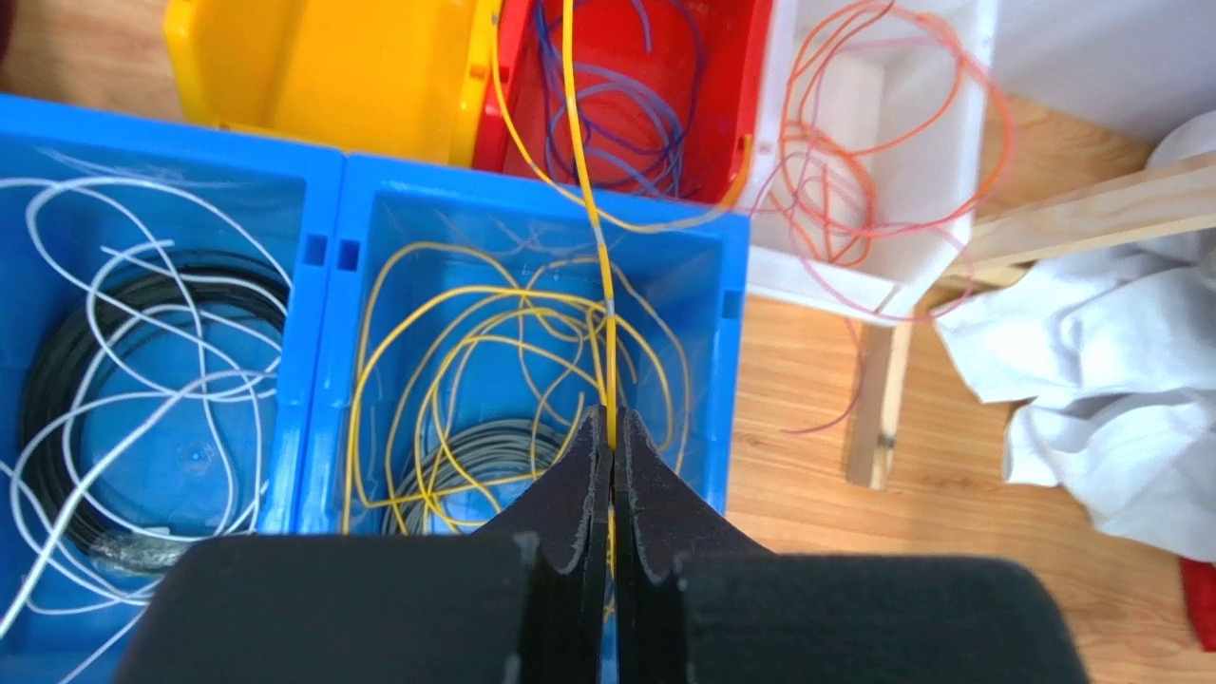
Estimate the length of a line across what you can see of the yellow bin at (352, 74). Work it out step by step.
Physical size ≈ 12.5 cm
Edge pixels: (177, 83), (485, 83)
Size in the image = 485 - 177 = 308 px
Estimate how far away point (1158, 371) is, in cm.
35.0
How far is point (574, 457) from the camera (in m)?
0.11
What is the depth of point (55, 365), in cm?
27.0
